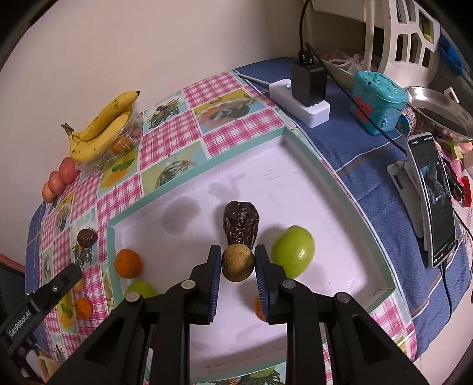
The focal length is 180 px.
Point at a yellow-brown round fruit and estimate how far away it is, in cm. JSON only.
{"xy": [238, 262], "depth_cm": 10.9}
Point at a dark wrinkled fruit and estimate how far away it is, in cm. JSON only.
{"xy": [240, 223], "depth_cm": 17.0}
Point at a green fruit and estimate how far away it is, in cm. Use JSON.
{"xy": [292, 251], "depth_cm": 14.2}
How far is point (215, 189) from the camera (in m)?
0.227
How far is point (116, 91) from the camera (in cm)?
31.8
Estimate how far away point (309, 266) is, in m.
0.162
